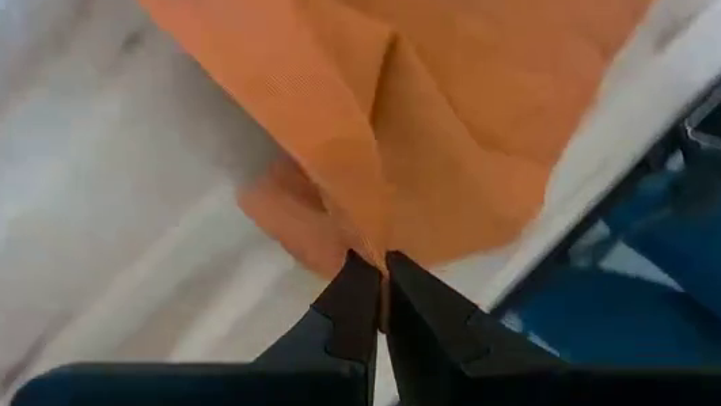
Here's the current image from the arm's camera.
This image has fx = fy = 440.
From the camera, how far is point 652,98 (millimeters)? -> Approximately 267 mm
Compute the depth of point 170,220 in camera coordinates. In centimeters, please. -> Approximately 17 cm
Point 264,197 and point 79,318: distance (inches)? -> Approximately 4 in
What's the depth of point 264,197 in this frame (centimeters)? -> Approximately 18 cm
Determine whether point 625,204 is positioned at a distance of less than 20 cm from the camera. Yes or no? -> No
